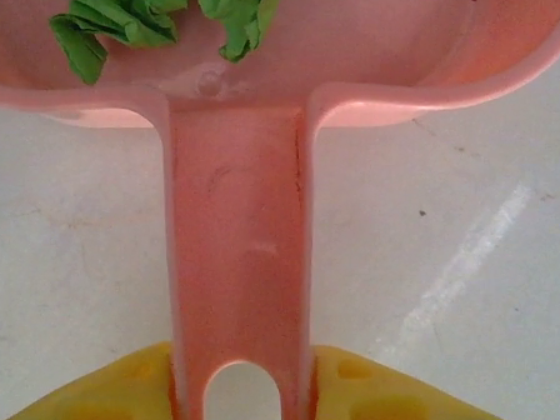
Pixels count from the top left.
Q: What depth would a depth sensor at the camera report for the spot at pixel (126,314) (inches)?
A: 4.6 inches
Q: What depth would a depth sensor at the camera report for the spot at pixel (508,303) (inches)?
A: 5.0 inches
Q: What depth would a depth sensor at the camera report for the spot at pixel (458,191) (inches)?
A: 4.9 inches
